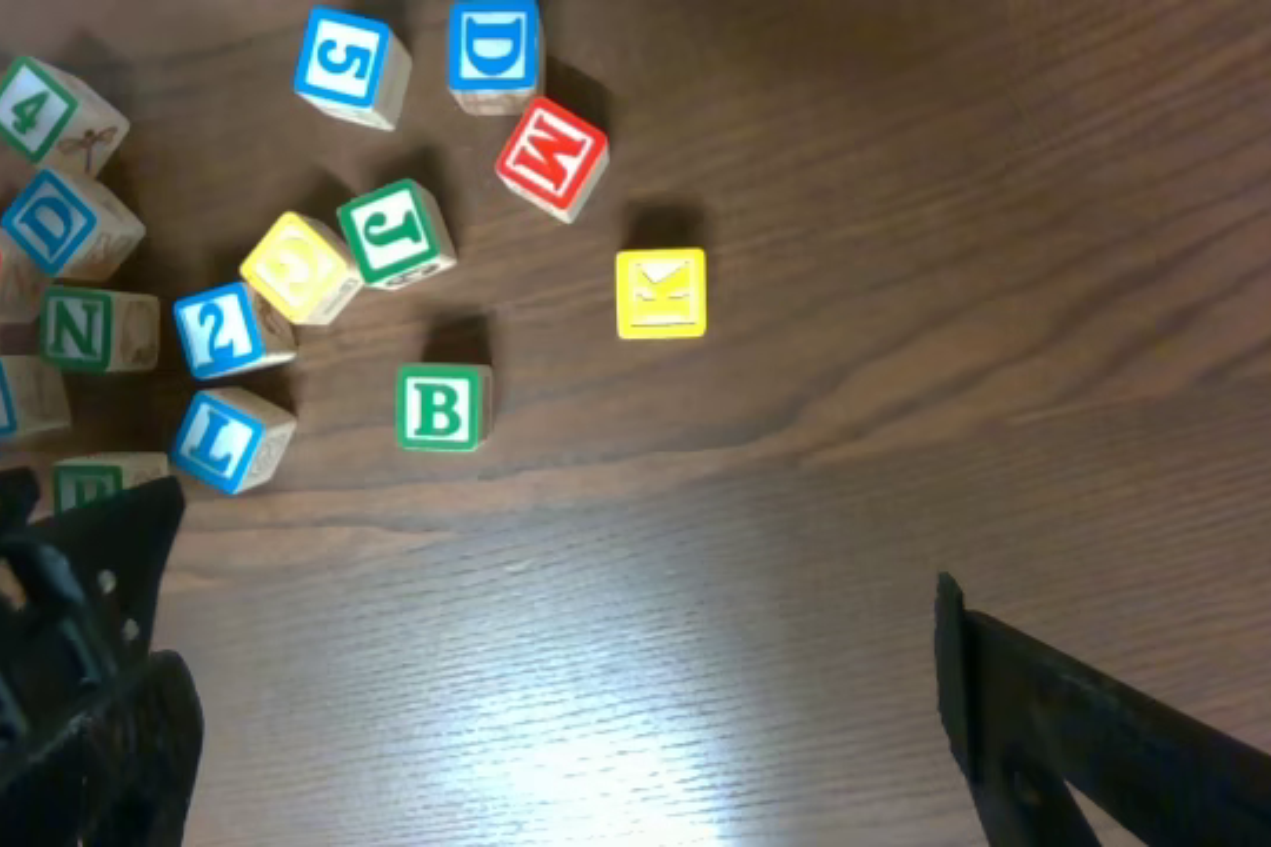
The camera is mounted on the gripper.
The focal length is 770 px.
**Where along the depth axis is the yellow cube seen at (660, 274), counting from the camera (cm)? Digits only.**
26.4

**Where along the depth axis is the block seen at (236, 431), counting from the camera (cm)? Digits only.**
28.5

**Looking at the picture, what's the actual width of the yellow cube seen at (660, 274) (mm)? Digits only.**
30

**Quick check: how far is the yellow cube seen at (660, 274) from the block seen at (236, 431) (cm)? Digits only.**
16.6

